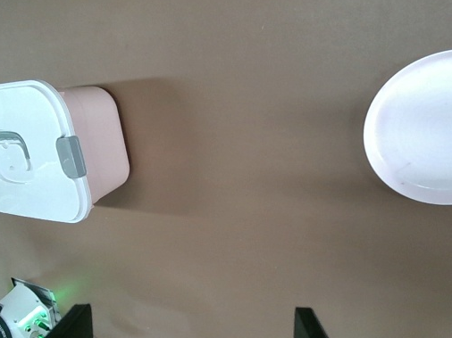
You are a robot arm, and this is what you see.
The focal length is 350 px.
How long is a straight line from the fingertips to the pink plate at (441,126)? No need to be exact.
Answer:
About 40 cm
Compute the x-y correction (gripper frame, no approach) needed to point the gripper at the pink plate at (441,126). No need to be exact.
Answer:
Right 28 cm / up 11 cm
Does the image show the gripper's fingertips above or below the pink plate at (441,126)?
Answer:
Below
